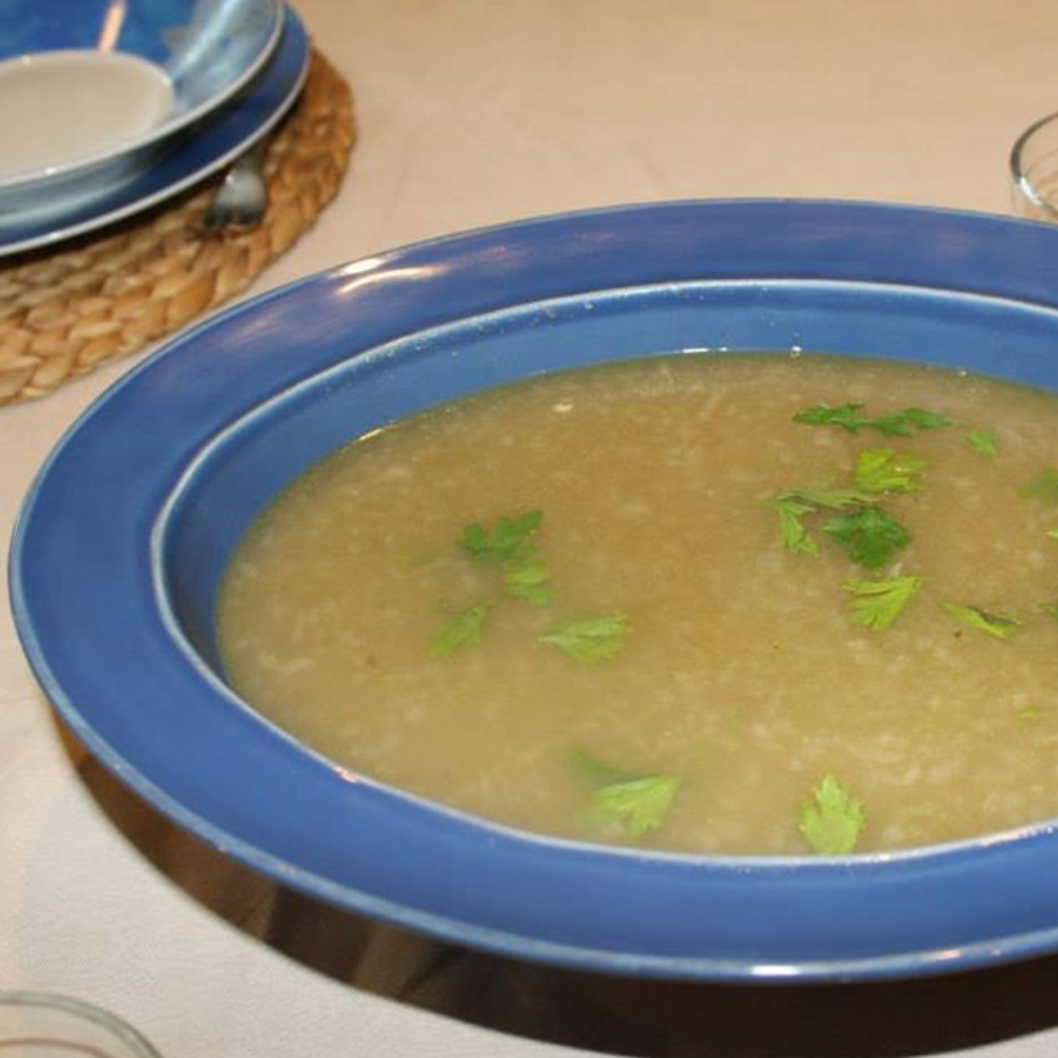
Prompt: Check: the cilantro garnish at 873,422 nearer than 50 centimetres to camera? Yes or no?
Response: No

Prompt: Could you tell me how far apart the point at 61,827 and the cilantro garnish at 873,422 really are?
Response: 240 millimetres

